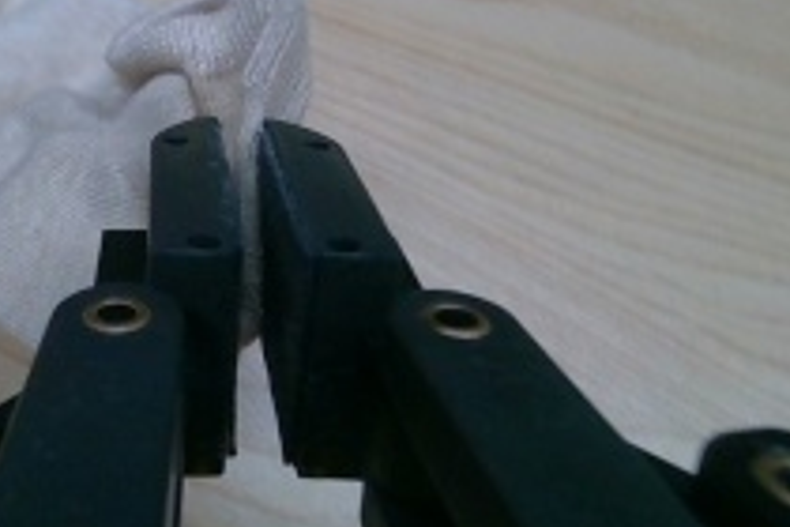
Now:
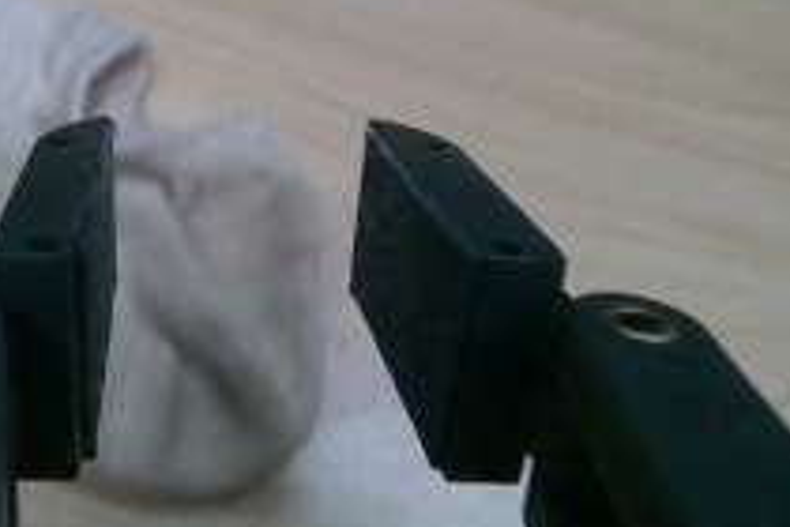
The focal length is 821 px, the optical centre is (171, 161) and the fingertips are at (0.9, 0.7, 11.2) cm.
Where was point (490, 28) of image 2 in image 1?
[623, 64]
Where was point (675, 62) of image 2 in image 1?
out of view
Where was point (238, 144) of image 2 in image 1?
[383, 170]
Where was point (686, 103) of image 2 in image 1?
out of view
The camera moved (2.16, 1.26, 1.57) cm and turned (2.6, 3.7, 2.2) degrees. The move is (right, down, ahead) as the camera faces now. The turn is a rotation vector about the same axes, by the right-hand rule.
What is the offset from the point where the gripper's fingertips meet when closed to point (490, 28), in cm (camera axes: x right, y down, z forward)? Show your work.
Match in image 1: (623, 64)
Lens distortion: small
With the camera's turn undone = (623, 64) rotated by (-2.6, -3.7, -2.2) degrees = (551, 88)
Shift in x = 551 − 490 = 61 px
Pixels from centre = 551 − 171 = 380 px
Depth = (focal length × move right − pixels from centre × move ahead) / shift = (821 × 2.16 − 380 × 1.57) / 61 = (1773.36 − 596.6) / 61 = 1176.76 / 61 = 19.3 cm
Right of the camera = (x − centre x) × depth / focal length = (490 − 171) × 19.3 / 821 = 7.5 cm
Down from the camera = (y − centre y) × depth / focal length = (28 − 161) × 19.3 / 821 = -3.1 cm
From the fingertips = (right, down, depth) − fingertips = (7.5, -3.1, 19.3) − (0.9, 0.7, 11.2) = (6.6, -3.8, 8.1) cm
Between the fingers? no
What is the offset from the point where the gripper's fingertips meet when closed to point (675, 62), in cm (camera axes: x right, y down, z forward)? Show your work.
Match in image 1: out of view, so can't triangulate
Depth ≈ 18.9 cm
Right of the camera = (x − centre x) × depth / focal length = (675 − 171) × 18.9 / 821 = 11.6 cm
Down from the camera = (y − centre y) × depth / focal length = (62 − 161) × 18.9 / 821 = -2.3 cm
From the fingertips = (right, down, depth) − fingertips = (11.6, -2.3, 18.9) − (0.9, 0.7, 11.2) = (10.7, -3.0, 7.7) cm
Between the fingers? no
